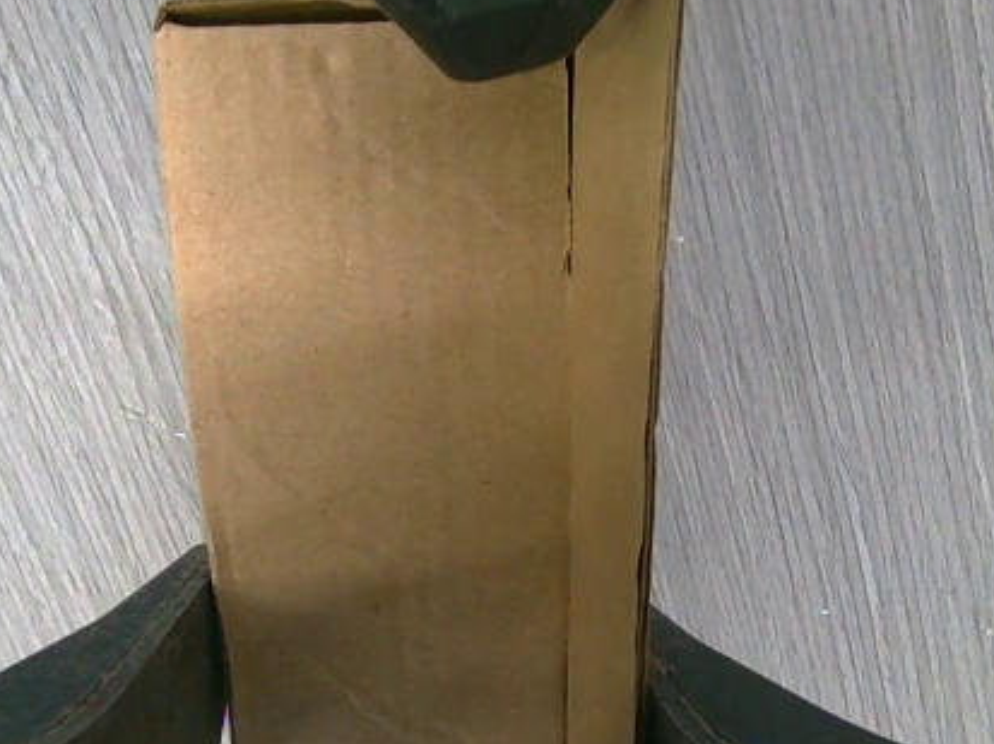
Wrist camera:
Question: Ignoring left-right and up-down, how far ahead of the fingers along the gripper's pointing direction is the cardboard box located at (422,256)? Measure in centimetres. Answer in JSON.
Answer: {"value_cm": 0.7}

